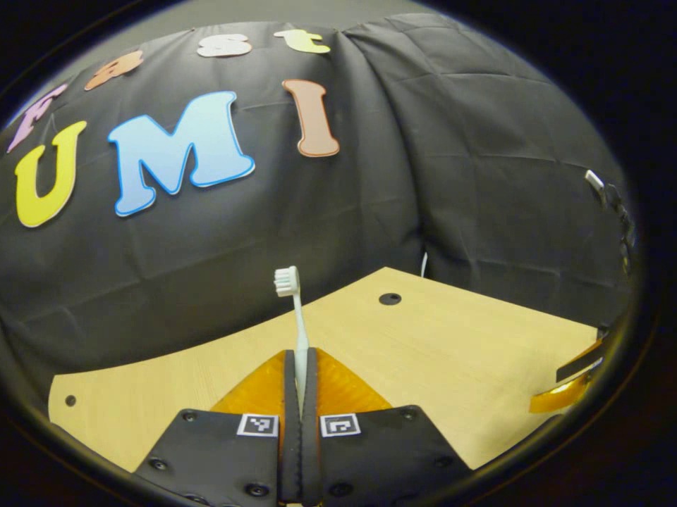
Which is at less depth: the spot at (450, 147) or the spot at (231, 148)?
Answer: the spot at (231, 148)
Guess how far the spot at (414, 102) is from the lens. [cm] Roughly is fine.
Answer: Close to 59 cm.
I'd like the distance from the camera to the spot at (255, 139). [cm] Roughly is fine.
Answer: Around 51 cm.
